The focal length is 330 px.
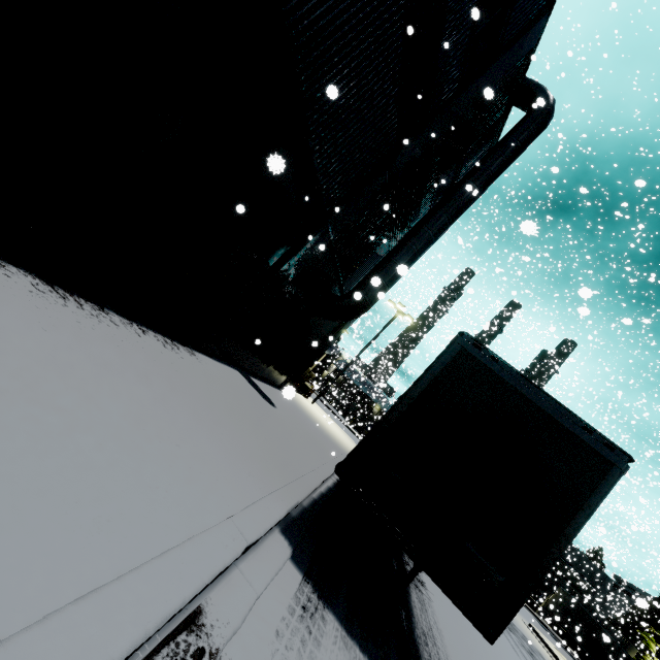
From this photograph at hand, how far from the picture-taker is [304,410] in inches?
675

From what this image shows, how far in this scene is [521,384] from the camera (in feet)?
15.3

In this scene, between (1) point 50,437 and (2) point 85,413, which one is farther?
(2) point 85,413

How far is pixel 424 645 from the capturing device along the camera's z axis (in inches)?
222

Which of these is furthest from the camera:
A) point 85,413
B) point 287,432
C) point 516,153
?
point 516,153

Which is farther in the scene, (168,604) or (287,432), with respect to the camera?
(287,432)

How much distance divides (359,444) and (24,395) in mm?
3777

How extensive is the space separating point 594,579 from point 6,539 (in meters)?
65.5

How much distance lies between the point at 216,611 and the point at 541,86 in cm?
1813

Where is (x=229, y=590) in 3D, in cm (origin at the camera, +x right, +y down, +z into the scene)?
(-90, 232, 294)

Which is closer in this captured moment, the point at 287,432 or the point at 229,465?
the point at 229,465

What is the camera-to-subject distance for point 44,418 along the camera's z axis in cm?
254

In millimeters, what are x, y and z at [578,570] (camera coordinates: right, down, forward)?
(33867, 32882, 45062)

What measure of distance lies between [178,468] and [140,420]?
0.70 meters

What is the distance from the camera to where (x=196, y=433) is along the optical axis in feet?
14.7

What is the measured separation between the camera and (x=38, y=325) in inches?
140

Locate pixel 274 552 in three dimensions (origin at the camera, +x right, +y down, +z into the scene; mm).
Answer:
(-673, 2710, 4023)

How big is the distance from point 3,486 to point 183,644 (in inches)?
59.8

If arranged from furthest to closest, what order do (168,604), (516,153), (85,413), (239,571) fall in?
(516,153) → (239,571) → (85,413) → (168,604)

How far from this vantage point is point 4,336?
2.96 m

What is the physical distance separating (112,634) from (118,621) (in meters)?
0.07

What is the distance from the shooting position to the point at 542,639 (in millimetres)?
20078

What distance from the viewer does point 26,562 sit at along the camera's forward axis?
5.48ft
